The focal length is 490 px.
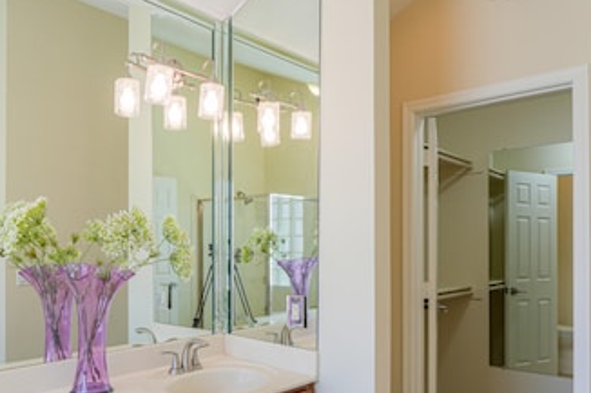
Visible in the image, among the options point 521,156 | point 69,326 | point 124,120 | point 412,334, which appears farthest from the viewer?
point 521,156

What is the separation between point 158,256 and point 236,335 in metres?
0.58

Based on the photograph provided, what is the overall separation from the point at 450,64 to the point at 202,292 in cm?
176

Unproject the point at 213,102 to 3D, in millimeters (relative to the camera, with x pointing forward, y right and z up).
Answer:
(2491, -427, 464)

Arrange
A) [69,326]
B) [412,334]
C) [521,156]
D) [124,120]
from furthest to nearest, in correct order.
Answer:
[521,156] > [412,334] > [124,120] > [69,326]

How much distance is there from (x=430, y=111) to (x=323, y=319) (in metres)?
1.40

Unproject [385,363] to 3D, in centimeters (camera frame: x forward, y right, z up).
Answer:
(186, 34, -65)

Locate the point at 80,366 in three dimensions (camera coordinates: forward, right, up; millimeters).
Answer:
(1633, -776, -615)

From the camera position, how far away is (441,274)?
404cm

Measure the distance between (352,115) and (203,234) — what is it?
102 centimetres

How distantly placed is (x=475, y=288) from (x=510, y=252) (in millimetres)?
378

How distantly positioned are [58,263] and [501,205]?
11.1 ft

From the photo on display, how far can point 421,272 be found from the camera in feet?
9.13

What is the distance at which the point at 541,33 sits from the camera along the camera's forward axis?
2.47m

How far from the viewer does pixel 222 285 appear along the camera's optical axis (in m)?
2.48

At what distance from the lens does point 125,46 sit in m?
2.22

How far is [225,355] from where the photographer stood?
229 centimetres

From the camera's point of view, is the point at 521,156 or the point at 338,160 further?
the point at 521,156

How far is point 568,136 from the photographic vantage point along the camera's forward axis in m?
3.80

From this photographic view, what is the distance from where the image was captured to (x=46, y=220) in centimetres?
173

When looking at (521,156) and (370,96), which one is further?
(521,156)

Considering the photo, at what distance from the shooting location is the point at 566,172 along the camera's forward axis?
12.5 feet

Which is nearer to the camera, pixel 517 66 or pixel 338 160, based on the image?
pixel 338 160
